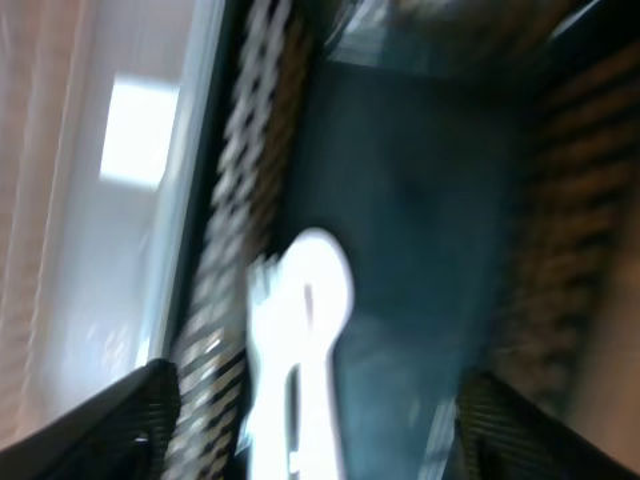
- How far away does point (70, 406) sit from the point where this was shot? (Unit: centimetres)
- 25.1 centimeters
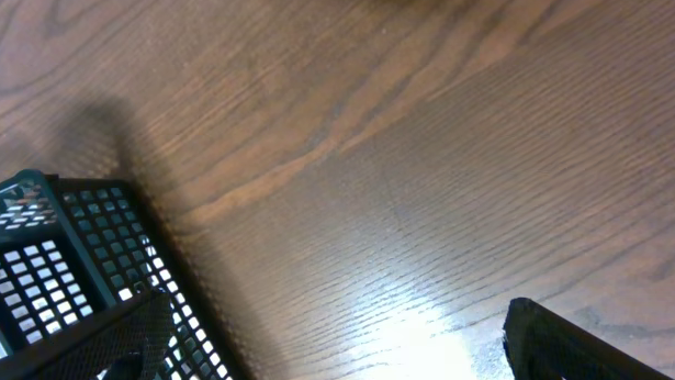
- How far away does point (30, 330) sit from the point where this was shot? (Unit: centimetres)
- 29.9 centimeters
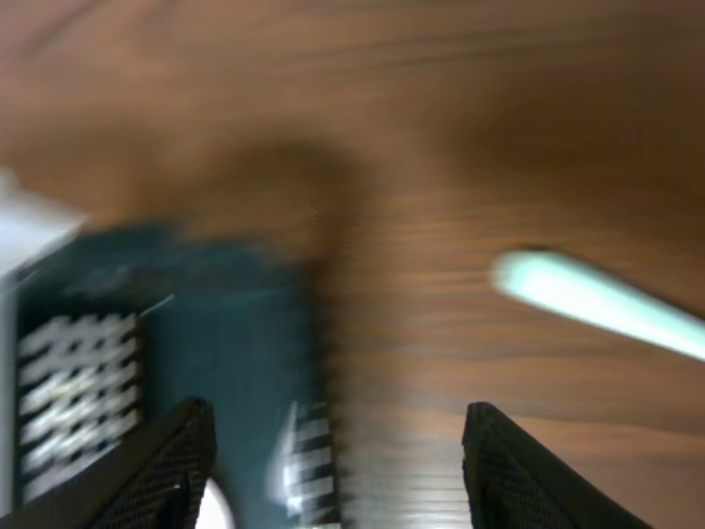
- How far away does point (630, 316) sit from the point where this was shot? (Unit: centimetres)
- 21.6 centimeters
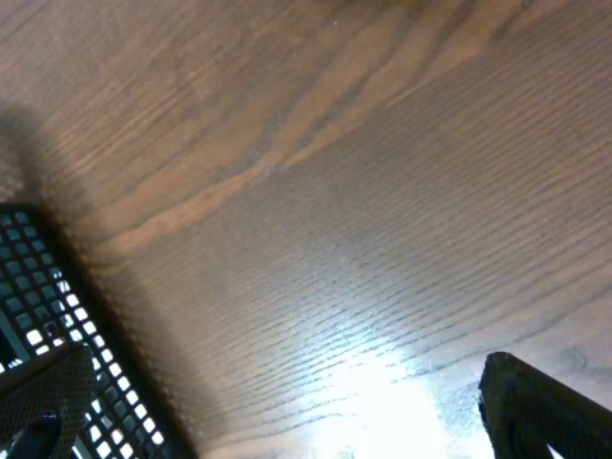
- How far away does point (381, 218) sit from the point where this was shot? (Unit: centimetres)
- 26.8 centimeters
